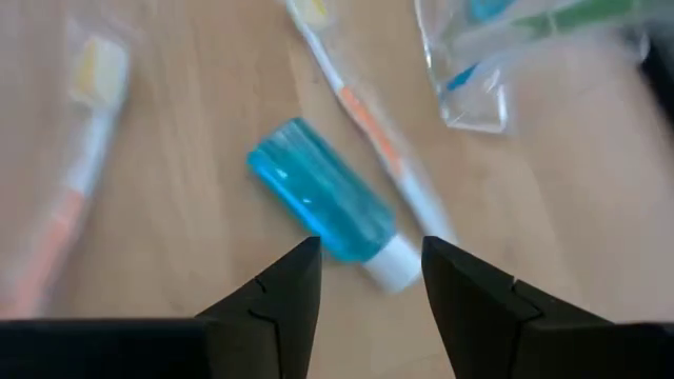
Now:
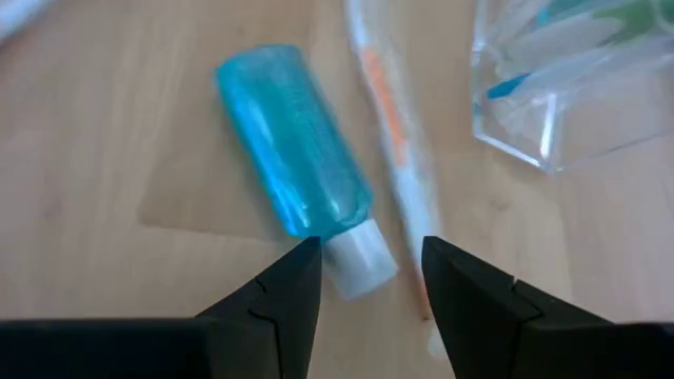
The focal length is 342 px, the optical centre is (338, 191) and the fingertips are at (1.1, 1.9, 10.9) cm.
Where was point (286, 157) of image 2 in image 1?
[321, 207]
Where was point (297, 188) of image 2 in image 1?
[334, 227]
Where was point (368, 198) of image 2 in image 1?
[388, 217]
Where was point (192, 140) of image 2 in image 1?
[245, 214]
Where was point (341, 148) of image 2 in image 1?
[359, 188]
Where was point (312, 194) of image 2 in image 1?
[346, 228]
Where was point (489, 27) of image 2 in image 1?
[433, 27]
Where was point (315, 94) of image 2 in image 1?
[323, 150]
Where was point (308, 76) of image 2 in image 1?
[312, 135]
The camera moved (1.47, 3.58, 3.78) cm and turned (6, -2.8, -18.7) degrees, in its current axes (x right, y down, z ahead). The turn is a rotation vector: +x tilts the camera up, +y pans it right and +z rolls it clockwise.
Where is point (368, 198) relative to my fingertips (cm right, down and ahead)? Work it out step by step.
Same point in image 1: (388, 217)
Lens distortion: small
Corrected for the turn = (388, 217) rotated by (-6, 2.8, 18.7) degrees = (389, 271)
Shift in y = 271 - 198 = 73 px
Pixels from centre = 271 - 191 = 80 px
Depth = (focal length * move down - pixels from centre * move ahead) / shift = (342 * 3.58 - 80 * 3.78) / 73 = (1224.36 - 302.4) / 73 = 921.96 / 73 = 12.6 cm
Right of the camera = (x - centre x) * depth / focal length = (368 - 338) * 12.6 / 342 = 1.1 cm
Down from the camera = (y - centre y) * depth / focal length = (198 - 191) * 12.6 / 342 = 0.3 cm
From the fingertips = (right, down, depth) - fingertips = (1.1, 0.3, 12.6) - (1.1, 1.9, 10.9) = (0.0, -1.6, 1.7) cm
Would closing now pinch that exact spot? no
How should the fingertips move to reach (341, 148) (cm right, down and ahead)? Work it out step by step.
Same point in image 1: (359, 188)
Lens distortion: small
Corrected for the turn = (359, 188) rotated by (-6, 2.8, 18.7) degrees = (370, 233)
Shift in y = 233 - 148 = 85 px
Pixels from centre = 233 - 191 = 42 px
Depth = (focal length * move down - pixels from centre * move ahead) / shift = (342 * 3.58 - 42 * 3.78) / 85 = (1224.36 - 158.76) / 85 = 1065.6 / 85 = 12.5 cm
Right of the camera = (x - centre x) * depth / focal length = (341 - 338) * 12.5 / 342 = 0.1 cm
Down from the camera = (y - centre y) * depth / focal length = (148 - 191) * 12.5 / 342 = -1.6 cm
From the fingertips = (right, down, depth) - fingertips = (0.1, -1.6, 12.5) - (1.1, 1.9, 10.9) = (-1.0, -3.5, 1.6) cm
Would closing now pinch that exact spot? no
